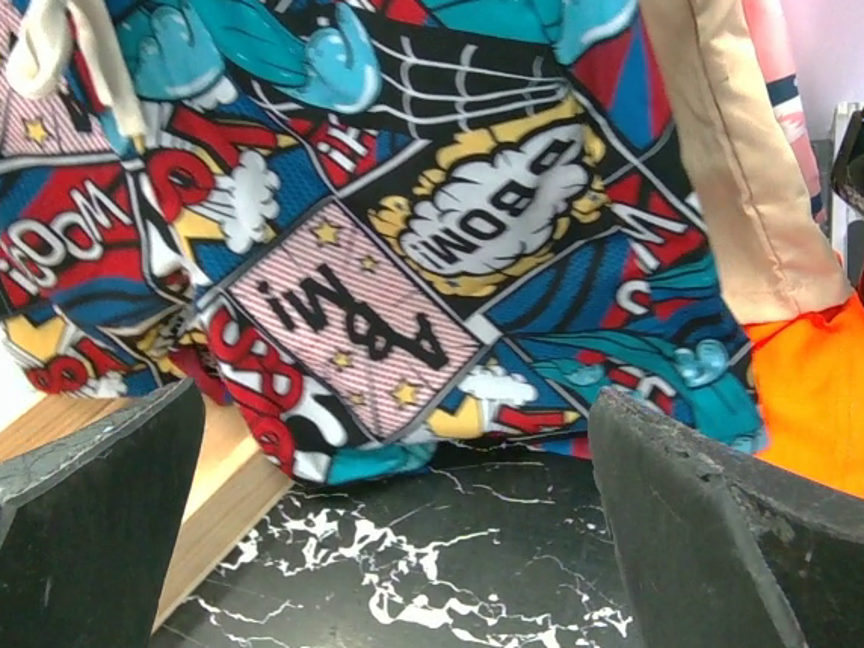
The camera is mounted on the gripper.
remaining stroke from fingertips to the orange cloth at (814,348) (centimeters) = 18
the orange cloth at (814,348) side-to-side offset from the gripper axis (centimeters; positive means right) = +28
